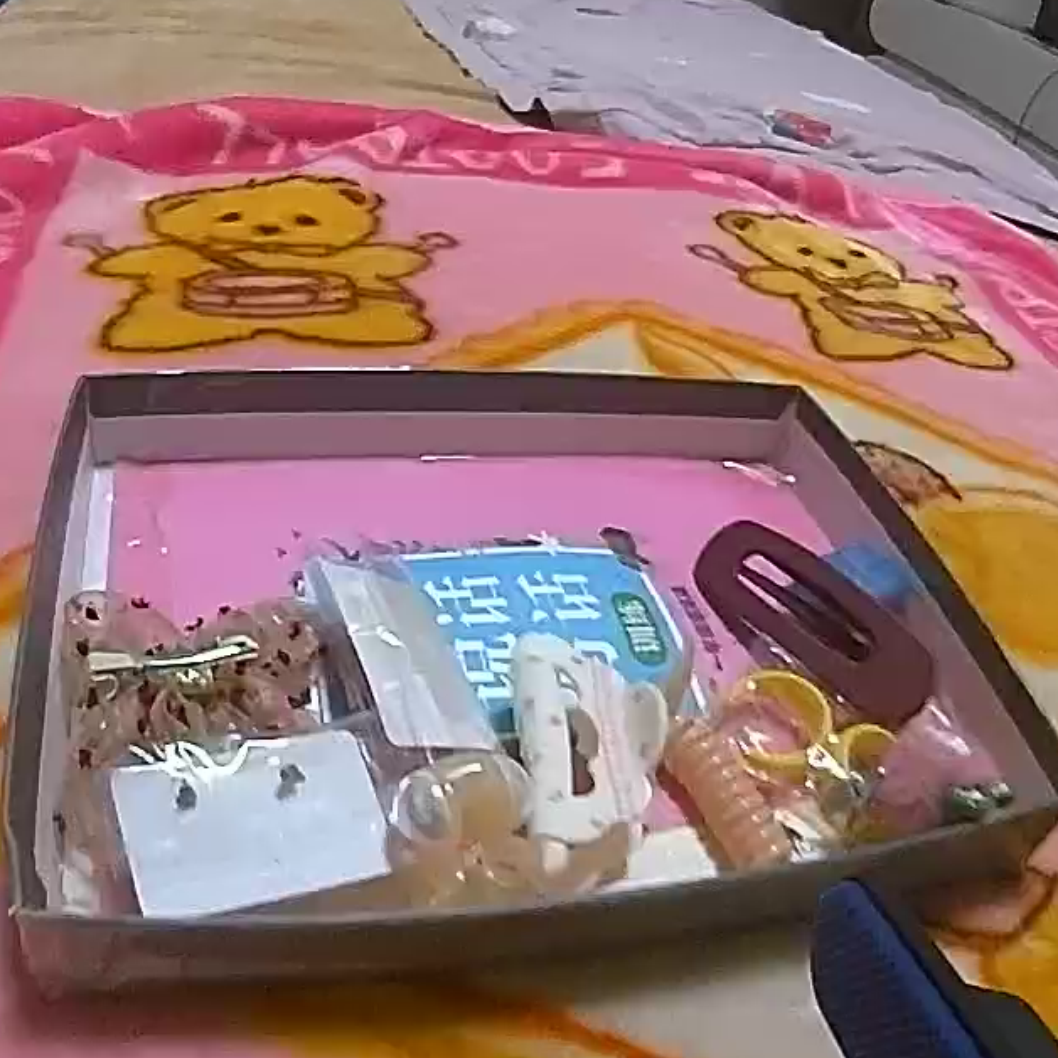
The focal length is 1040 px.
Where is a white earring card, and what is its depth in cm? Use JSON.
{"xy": [241, 826], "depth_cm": 24.4}
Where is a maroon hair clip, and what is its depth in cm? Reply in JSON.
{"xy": [811, 607], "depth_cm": 33.5}
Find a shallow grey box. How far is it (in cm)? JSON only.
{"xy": [469, 940], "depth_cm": 23.0}
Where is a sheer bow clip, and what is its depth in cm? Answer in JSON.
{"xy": [181, 674], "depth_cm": 27.3}
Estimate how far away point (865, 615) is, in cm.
31.7
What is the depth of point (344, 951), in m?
0.226
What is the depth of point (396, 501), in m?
0.390
